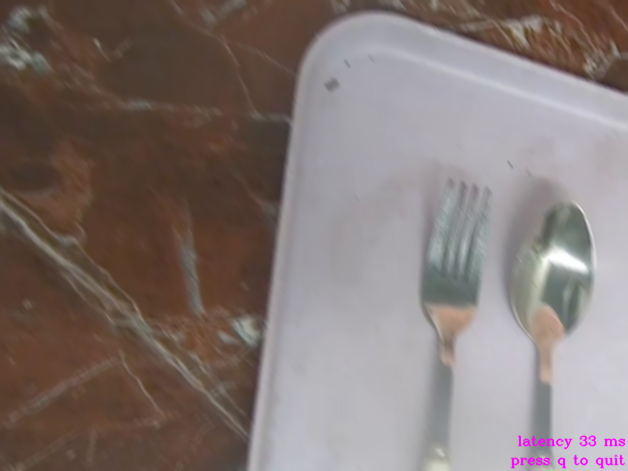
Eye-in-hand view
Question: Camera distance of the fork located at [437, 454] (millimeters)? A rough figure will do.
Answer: Somewhere near 219mm.

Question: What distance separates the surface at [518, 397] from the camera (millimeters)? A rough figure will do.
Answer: It's roughly 232mm from the lens.

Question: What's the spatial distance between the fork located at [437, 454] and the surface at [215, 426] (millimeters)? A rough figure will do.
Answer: approx 78mm

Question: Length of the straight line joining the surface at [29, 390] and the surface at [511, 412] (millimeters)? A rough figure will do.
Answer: That's roughly 164mm.

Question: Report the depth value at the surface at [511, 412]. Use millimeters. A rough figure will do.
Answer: Approximately 231mm.

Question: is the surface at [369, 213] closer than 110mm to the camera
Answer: no

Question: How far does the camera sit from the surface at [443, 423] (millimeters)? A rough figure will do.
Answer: Maybe 225mm.

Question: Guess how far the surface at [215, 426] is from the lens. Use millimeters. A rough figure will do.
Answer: It's 224mm away.

